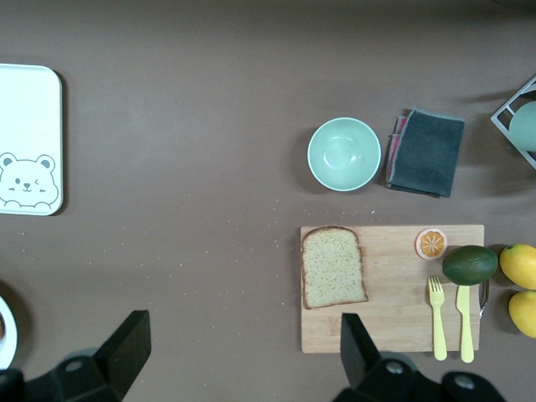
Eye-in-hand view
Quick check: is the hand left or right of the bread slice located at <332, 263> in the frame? left
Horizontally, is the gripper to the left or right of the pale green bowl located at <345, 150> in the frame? left
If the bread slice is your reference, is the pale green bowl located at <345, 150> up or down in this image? up
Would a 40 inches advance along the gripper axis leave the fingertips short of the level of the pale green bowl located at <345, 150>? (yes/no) no
